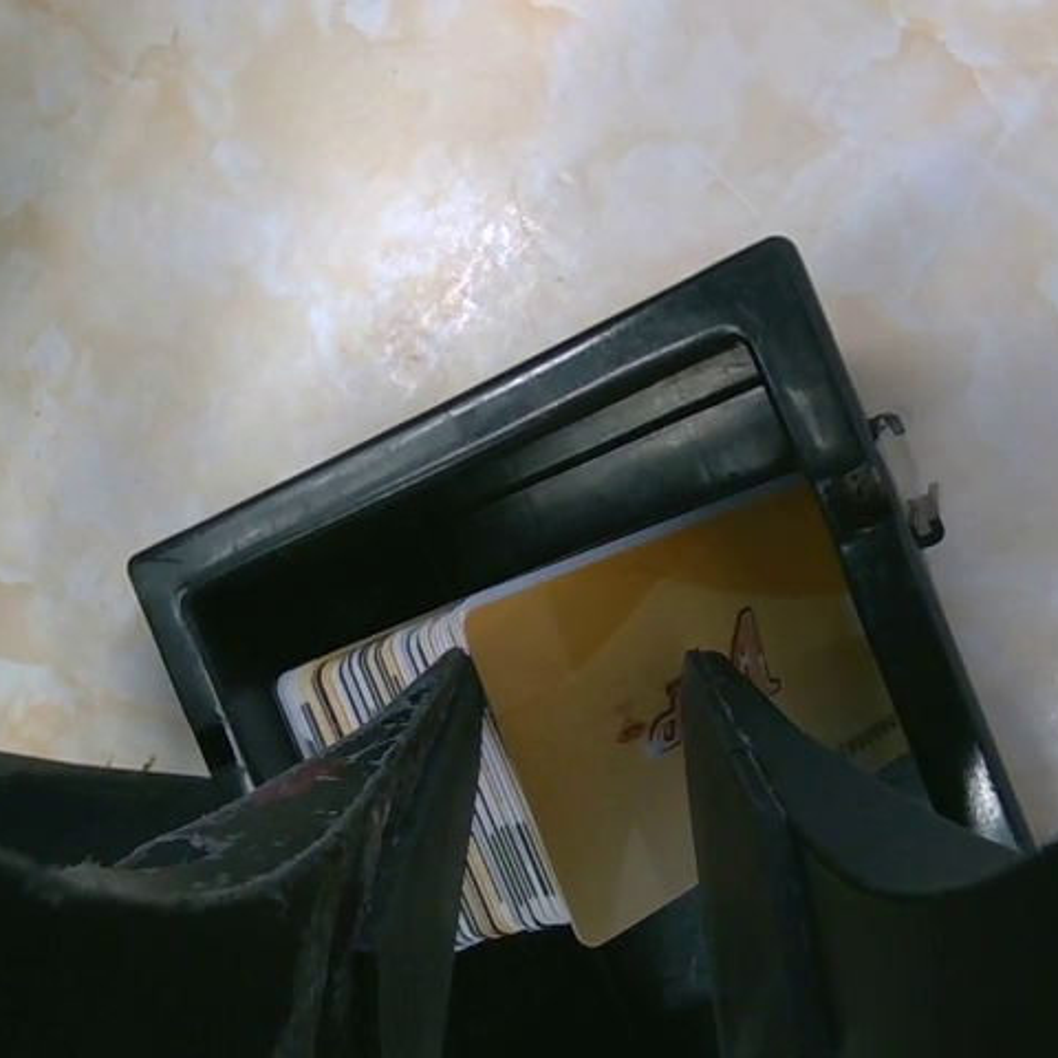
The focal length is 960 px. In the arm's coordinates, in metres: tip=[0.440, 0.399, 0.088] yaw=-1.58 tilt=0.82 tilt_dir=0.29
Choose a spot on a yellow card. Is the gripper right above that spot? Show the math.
Yellow card: at (624, 618)
Spot straight below the gripper: (585, 666)
Offset right in the image ≈ 0.005 m
Offset up in the image ≈ 0.007 m
Image right, in the arm's axes = (cos(yaw), sin(yaw)) = (cos(-1.58), sin(-1.58)) = (-0.009, -1.000)
Image up, in the arm's axes = (-sin(yaw), cos(yaw)) = (1.000, -0.009)
Move = offset right · image right + offset up · image up = 0.005 · (-0.009, -1.000) + 0.007 · (1.000, -0.009) = (0.007, -0.005) m
New position = tip + move = (0.440, 0.399) + (0.007, -0.005) = (0.447, 0.394) m
Length of the move = √(0.007² + (-0.005)²) = 0.009 m
Lined up (within 0.02 m)? 0.009 < 0.02, so yes
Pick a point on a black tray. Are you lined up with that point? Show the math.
Black tray: at (188, 607)
Spot straight below the gripper: (585, 666)
Offset right in the image ≈ -0.064 m
Offset up in the image ≈ 0.008 m
Image right, in the arm's axes = (cos(yaw), sin(yaw)) = (cos(-1.58), sin(-1.58)) = (-0.009, -1.000)
Image up, in the arm's axes = (-sin(yaw), cos(yaw)) = (1.000, -0.009)
Move = offset right · image right + offset up · image up = -0.064 · (-0.009, -1.000) + 0.008 · (1.000, -0.009) = (0.009, 0.064) m
New position = tip + move = (0.440, 0.399) + (0.009, 0.064) = (0.449, 0.463) m
Length of the move = √(0.009² + 0.064²) = 0.065 m
Lined up (within 0.02 m)? 0.065 ≥ 0.02, so no
